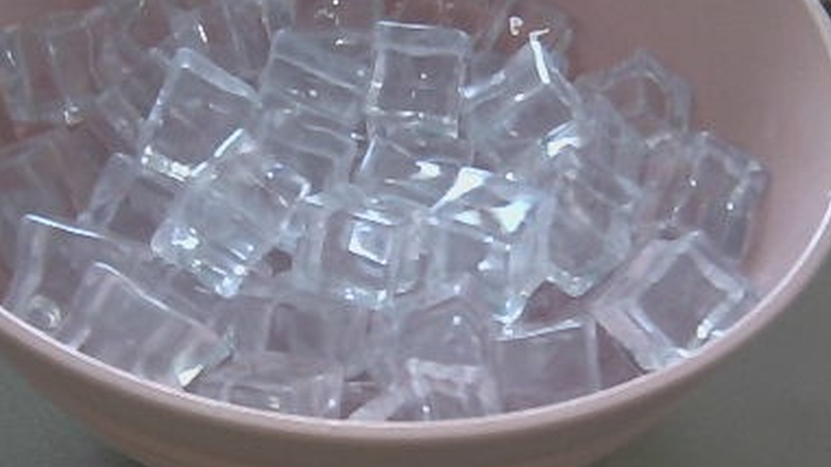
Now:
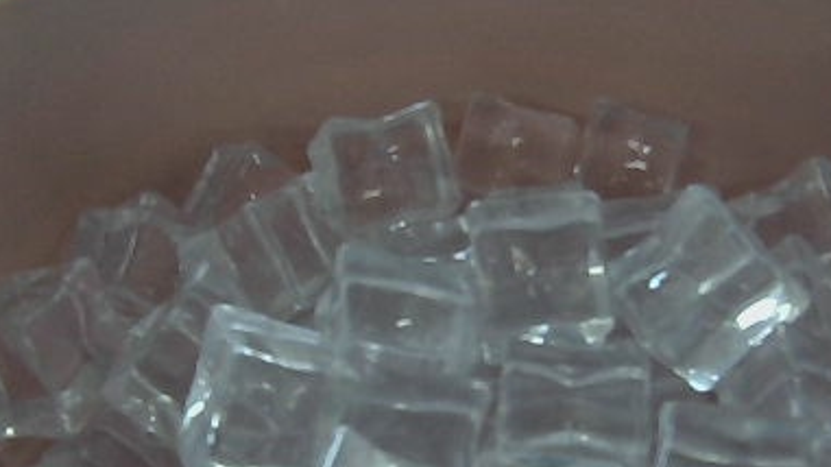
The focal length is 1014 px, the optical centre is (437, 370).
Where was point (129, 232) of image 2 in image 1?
[139, 0]
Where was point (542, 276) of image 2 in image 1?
[419, 87]
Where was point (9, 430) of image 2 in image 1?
[28, 118]
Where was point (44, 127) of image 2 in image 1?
out of view
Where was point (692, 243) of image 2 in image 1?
[537, 93]
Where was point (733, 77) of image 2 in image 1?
out of view
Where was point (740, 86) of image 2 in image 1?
out of view
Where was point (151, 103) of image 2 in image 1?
out of view
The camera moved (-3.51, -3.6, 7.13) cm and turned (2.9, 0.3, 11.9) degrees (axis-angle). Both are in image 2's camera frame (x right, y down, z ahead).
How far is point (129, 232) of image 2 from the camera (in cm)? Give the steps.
In image 1: (139, 0)
Lens distortion: small
With the camera's turn undone = (139, 0) rotated by (-2.9, -0.3, -11.9) degrees = (74, 125)
Disparity in y = 125 - 232 = -107 px
Pixels from centre = 125 - 370 = -245 px
Depth = (focal length * move down - pixels from centre * move ahead) / disparity = (1014 * (-3.6) - (-245) * 7.13) / (-107) = (-3650.4 - (-1746.85)) / (-107) = -1903.55 / (-107) = 17.8 cm
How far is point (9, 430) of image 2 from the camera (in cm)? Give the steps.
In image 1: (28, 118)
Lens distortion: small
With the camera's turn undone = (28, 118) rotated by (-2.9, -0.3, -11.9) degrees = (-12, 260)
Disparity in y = 260 - 430 = -170 px
Pixels from centre = 260 - 370 = -110 px
Depth = (focal length * move down - pixels from centre * move ahead) / disparity = (1014 * (-3.6) - (-110) * 7.13) / (-170) = (-3650.4 - (-784.3)) / (-170) = -2866.1 / (-170) = 16.9 cm
